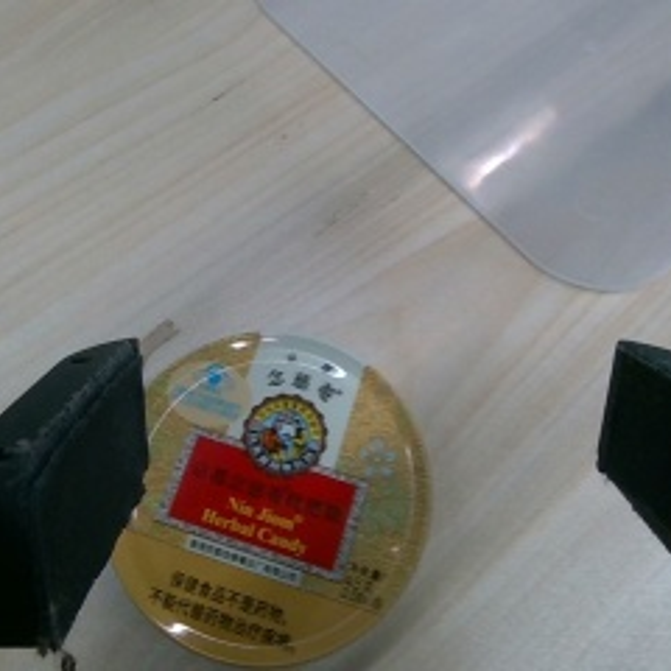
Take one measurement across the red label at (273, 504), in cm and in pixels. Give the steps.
Physical span ~ 3.7 cm
Edges: (182, 474), (349, 530)
Span in pixels = sqrt((349 - 182)**2 + (530 - 474)**2) = 176 px
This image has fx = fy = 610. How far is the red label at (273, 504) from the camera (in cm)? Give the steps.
Distance from the camera = focal length * physical span / span in pixels = 610 * 3.7 / 176 = 12.8 cm
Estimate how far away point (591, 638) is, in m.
0.140
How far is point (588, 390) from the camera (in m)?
0.160
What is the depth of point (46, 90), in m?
0.194
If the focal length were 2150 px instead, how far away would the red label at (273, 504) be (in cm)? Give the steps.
Distance from the camera = focal length * physical span / span in pixels = 2150 * 3.7 / 176 = 45.2 cm
